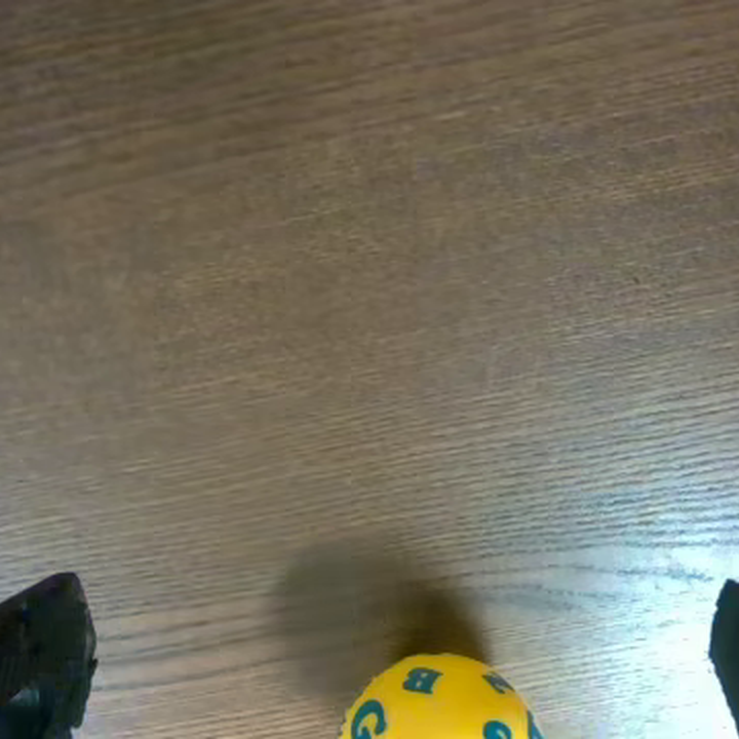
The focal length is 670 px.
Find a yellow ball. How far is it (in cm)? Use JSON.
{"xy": [438, 698], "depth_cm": 19.3}
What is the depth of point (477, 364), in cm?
21.8
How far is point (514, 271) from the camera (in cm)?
21.3
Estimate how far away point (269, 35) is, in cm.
19.9
